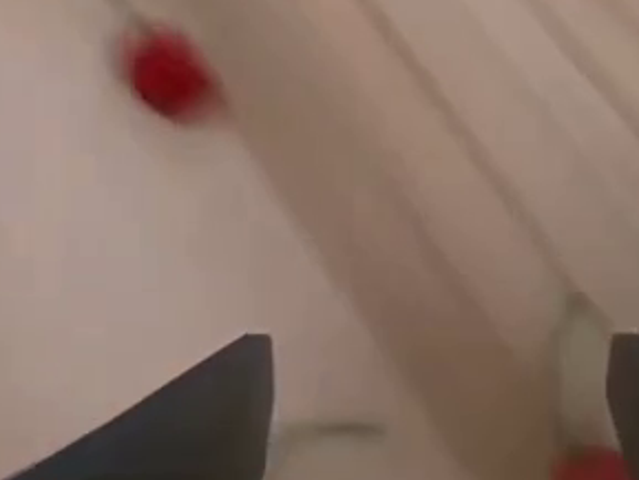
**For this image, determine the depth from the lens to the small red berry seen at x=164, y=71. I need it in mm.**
~185 mm

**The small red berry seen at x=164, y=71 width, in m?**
~0.020 m

